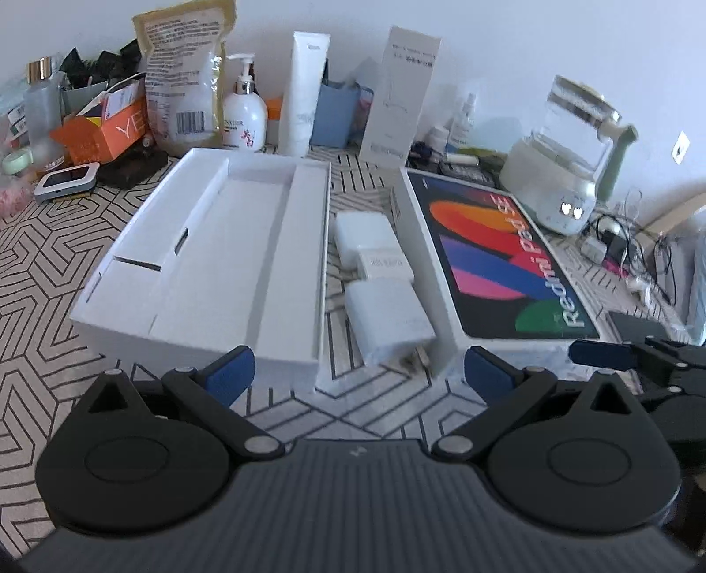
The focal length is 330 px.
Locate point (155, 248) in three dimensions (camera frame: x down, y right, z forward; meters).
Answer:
(-0.019, -0.158, 0.222)

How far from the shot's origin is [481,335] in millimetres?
217

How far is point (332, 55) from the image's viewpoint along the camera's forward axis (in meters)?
0.451

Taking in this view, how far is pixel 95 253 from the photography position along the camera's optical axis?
0.783 ft

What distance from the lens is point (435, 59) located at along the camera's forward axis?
1.178ft

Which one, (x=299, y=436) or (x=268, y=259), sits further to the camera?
(x=268, y=259)

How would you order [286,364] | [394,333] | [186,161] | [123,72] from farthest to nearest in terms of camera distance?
[123,72], [186,161], [394,333], [286,364]

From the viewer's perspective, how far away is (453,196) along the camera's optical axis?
0.368m

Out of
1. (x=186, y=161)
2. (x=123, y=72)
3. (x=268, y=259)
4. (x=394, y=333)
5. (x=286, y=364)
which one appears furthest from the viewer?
(x=123, y=72)

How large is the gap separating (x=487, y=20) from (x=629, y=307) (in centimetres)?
52.6

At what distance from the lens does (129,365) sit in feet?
0.591

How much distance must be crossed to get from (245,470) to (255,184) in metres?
0.360

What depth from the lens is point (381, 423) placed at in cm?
19.8

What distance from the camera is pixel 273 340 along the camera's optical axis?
0.617 ft

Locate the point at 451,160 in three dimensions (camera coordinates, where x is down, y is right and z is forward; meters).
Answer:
(-0.184, 0.154, 0.500)

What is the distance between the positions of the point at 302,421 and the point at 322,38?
1.433 ft

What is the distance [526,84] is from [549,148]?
0.188 metres

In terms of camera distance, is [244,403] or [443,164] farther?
[443,164]

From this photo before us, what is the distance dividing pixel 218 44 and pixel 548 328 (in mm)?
458

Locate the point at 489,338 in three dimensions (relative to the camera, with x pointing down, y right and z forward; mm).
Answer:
(46, 93, 216)

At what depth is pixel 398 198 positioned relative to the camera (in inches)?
15.05

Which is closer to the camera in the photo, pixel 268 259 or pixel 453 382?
pixel 453 382

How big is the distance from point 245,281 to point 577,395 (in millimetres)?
242
